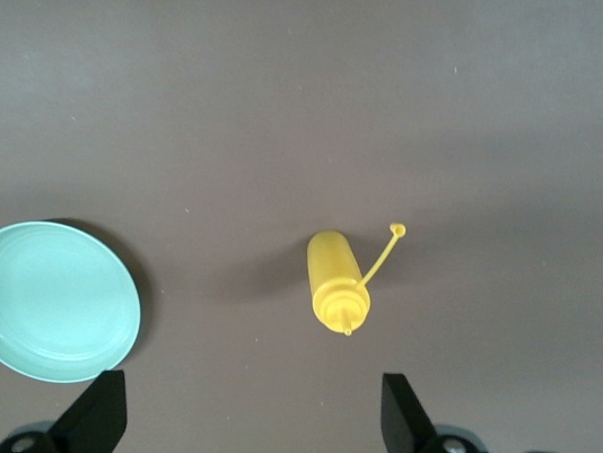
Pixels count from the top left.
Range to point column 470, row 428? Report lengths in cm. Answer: Looks like 57.1 cm.
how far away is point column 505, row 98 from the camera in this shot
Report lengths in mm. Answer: Estimated at 454 mm.
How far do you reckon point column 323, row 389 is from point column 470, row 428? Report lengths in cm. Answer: I get 20.2 cm.
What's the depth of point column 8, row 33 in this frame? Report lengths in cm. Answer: 41.8 cm or so.
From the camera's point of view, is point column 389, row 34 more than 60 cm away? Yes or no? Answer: No
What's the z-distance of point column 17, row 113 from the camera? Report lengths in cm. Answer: About 44.0 cm from the camera.
